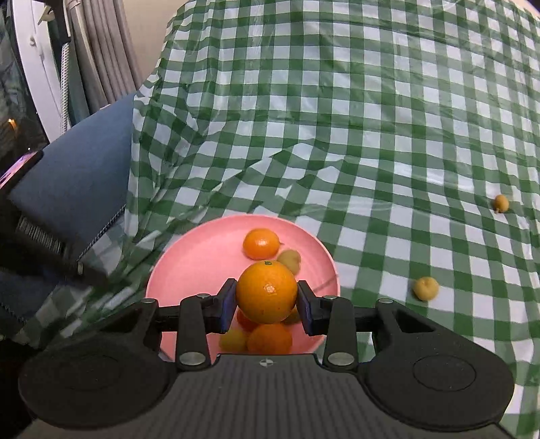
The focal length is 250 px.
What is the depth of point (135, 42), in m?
0.696
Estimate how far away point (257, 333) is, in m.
0.194
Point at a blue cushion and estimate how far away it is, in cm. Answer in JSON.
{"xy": [84, 169], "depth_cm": 27.2}
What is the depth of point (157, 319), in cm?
8.2
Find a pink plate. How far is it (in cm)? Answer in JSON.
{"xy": [189, 263], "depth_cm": 28.5}
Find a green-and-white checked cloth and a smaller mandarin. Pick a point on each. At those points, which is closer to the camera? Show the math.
Green-and-white checked cloth: at (337, 118), depth ≈ 43.7 cm
Smaller mandarin: at (260, 243), depth ≈ 27.8 cm
Compare the depths: 27.8 < 43.7
Closer to the camera: smaller mandarin
